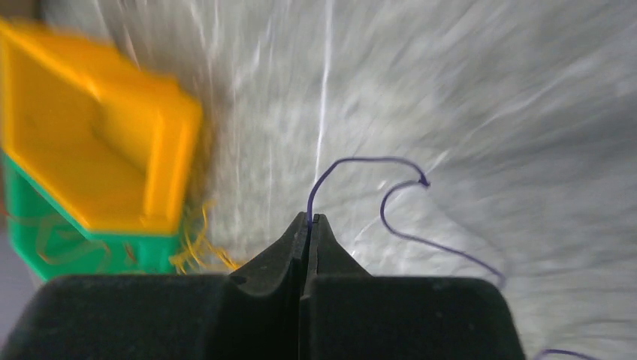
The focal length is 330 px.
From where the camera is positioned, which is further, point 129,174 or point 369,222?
point 129,174

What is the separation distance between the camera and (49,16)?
36.1cm

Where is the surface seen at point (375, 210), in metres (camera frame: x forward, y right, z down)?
(0.219, 0.035, 0.021)

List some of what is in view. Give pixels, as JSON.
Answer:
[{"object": "thin purple cable", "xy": [353, 160]}]

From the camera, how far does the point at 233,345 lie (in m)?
0.037

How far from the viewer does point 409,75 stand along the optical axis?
0.620ft

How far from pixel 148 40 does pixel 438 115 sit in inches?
10.35

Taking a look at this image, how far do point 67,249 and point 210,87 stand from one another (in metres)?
0.270

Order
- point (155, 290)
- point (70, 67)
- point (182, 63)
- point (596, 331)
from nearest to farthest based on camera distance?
point (155, 290) → point (596, 331) → point (70, 67) → point (182, 63)

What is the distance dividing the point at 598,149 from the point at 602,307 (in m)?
0.083

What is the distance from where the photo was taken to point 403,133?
0.651 ft

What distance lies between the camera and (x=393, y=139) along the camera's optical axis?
202 millimetres

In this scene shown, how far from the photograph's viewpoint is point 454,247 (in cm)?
19.8

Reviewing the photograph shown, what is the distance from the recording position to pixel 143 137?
1.052 ft

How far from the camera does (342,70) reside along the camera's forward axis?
0.684 ft

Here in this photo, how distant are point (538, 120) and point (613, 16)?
0.050m

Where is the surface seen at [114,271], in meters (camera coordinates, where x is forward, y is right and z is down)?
(0.360, -0.234, 0.104)

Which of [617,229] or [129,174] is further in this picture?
[129,174]
